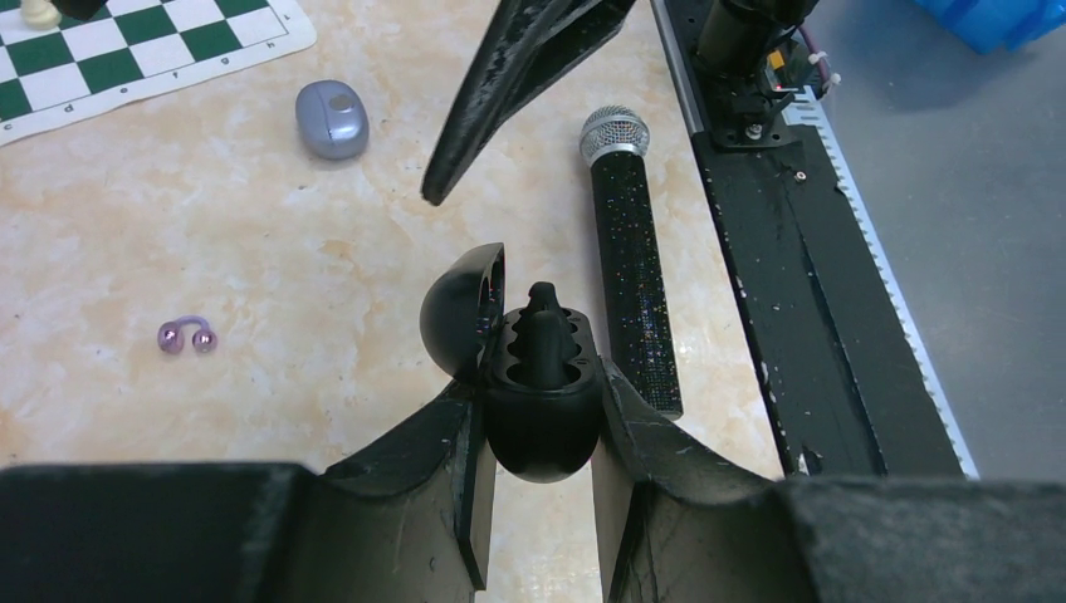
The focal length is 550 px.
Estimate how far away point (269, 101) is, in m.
0.414
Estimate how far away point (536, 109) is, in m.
0.445
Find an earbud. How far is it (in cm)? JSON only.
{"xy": [205, 339], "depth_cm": 32.2}
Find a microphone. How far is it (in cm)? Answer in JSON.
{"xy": [616, 137], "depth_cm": 38.3}
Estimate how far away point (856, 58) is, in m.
0.521
